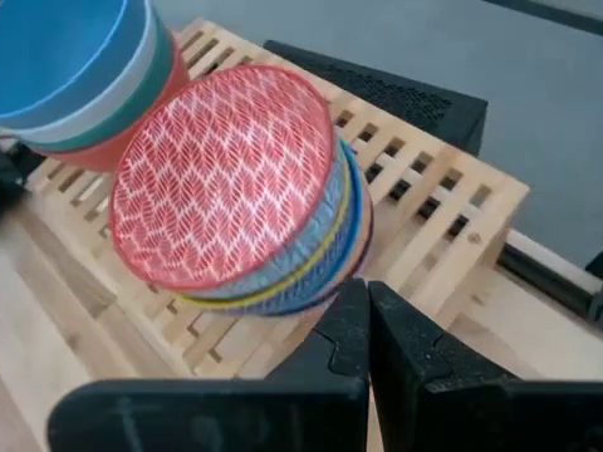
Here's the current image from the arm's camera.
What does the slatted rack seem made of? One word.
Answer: Wood
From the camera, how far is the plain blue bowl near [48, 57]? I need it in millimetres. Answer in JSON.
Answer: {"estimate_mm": 351}
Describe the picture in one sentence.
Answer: A black gripper is near a stack of colorful round dishes, the top one red and white, on a slatted wooden rack beside a stack of bowls.
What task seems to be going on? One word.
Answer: Stacking
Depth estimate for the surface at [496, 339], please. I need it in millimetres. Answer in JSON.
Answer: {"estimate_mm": 395}
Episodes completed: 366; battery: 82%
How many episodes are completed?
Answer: 366 episodes
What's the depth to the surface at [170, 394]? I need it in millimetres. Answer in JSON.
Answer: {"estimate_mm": 35}
